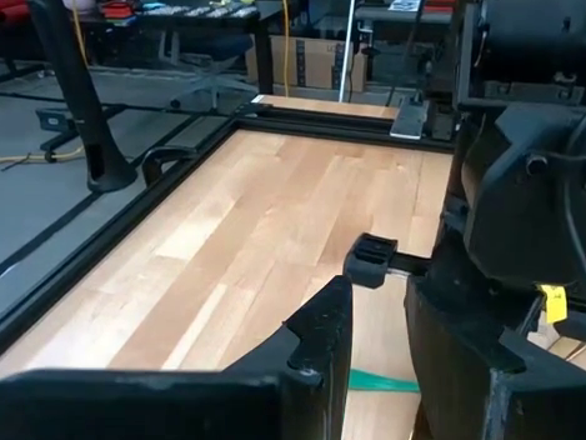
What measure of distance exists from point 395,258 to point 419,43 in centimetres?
79.2

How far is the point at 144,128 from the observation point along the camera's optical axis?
9.841ft

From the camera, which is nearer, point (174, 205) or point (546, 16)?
point (546, 16)

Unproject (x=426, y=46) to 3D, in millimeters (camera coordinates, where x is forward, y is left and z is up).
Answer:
(915, -311, 402)

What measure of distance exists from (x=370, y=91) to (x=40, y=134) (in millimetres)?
2431

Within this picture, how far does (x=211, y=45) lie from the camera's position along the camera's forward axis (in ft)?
9.832

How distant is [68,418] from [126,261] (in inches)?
18.43

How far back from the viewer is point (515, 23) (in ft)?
0.675

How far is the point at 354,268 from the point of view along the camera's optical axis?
0.293m

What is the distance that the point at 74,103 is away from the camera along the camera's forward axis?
6.831ft

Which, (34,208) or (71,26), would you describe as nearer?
(71,26)

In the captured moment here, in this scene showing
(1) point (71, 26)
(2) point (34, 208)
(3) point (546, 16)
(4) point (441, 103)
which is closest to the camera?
(3) point (546, 16)

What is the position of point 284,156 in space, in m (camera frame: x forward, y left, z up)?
(0.666, 0.013, 0.103)

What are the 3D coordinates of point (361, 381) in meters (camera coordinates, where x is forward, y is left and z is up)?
(0.331, -0.058, -0.135)

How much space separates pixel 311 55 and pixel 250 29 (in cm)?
146.3

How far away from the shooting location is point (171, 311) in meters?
0.411

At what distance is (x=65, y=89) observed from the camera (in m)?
2.049

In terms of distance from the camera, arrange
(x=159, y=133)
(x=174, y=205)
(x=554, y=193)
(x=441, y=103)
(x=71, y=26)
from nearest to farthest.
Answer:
1. (x=554, y=193)
2. (x=174, y=205)
3. (x=441, y=103)
4. (x=71, y=26)
5. (x=159, y=133)

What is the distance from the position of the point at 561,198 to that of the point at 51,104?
12.766 ft

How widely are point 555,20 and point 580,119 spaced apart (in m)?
0.083

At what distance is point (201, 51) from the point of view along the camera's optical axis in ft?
9.955

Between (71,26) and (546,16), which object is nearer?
(546,16)

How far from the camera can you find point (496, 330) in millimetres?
70
